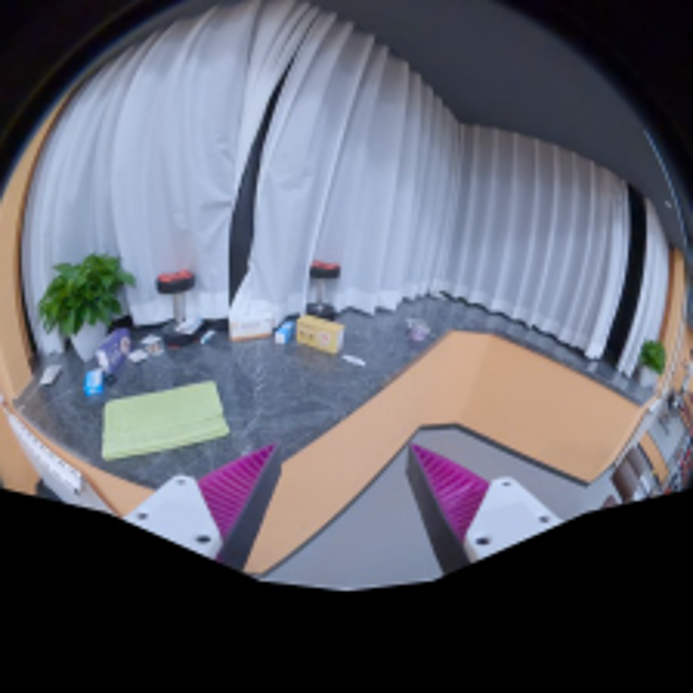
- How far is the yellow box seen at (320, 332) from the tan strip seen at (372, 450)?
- approx 0.61 m
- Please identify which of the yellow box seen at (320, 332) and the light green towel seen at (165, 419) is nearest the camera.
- It's the light green towel.
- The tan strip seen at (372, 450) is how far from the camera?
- Maybe 1.19 m.
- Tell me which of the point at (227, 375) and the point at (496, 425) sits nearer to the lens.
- Closer: the point at (227, 375)
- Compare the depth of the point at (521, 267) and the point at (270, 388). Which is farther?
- The point at (521, 267).
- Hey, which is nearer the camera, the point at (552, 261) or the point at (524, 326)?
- I'd say the point at (552, 261).
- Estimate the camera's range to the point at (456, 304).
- Approximately 1.96 m.
